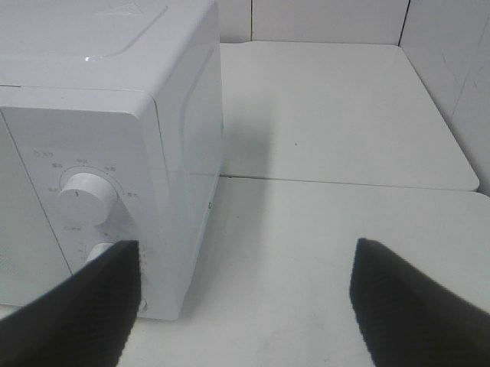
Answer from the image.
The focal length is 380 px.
Query: Determine if the end effector, advanced 6.5 centimetres along its pointing direction, would still be short of the dials.
(1) No (2) Yes
Result: (2)
Query: Tell me whether the dials sits left of the fingers.
(1) No (2) Yes
Result: (2)
